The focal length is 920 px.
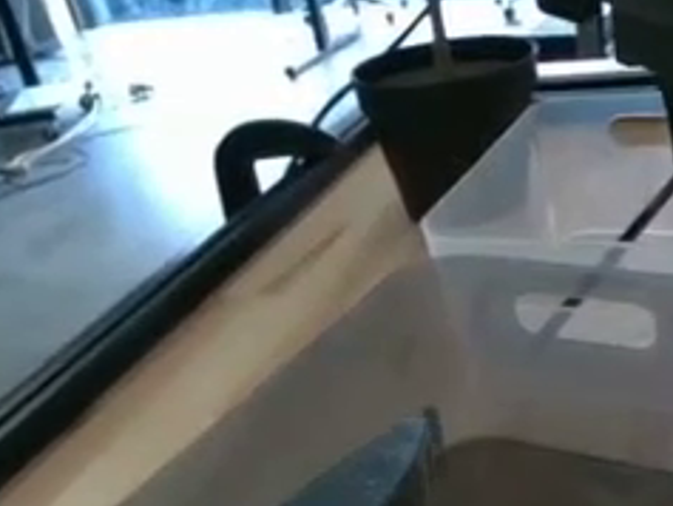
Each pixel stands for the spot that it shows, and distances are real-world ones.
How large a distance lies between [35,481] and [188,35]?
14.309 ft

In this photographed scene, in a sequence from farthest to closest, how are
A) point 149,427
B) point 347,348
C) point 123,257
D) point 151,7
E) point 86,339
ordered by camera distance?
point 151,7 → point 123,257 → point 86,339 → point 149,427 → point 347,348

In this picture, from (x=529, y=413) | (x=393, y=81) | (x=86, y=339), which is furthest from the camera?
(x=393, y=81)

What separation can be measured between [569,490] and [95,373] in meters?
0.259

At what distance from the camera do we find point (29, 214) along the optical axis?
3321 millimetres

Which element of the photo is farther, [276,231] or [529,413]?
[276,231]

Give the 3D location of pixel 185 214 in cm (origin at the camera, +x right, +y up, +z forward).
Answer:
(-45.7, 11.6, 301.1)

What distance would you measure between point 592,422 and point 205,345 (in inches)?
9.38

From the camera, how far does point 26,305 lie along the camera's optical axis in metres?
2.618

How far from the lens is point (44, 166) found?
3856 mm

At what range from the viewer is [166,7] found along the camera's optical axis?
455.3cm

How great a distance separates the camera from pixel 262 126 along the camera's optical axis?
0.734 m

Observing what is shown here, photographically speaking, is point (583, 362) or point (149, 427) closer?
point (583, 362)

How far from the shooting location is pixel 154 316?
0.535 m

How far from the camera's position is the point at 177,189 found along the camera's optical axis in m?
3.271

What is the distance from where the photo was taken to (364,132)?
77.9cm

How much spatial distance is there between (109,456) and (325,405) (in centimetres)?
15.2

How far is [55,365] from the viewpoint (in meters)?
0.494

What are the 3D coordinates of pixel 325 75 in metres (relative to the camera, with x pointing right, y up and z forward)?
(-0.032, 0.736, 3.931)

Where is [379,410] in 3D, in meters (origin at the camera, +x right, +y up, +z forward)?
(0.017, -0.060, 0.352)

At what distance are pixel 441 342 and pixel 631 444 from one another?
87 millimetres

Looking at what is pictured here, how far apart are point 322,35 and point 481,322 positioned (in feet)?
13.196

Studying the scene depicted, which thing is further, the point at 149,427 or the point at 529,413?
the point at 149,427
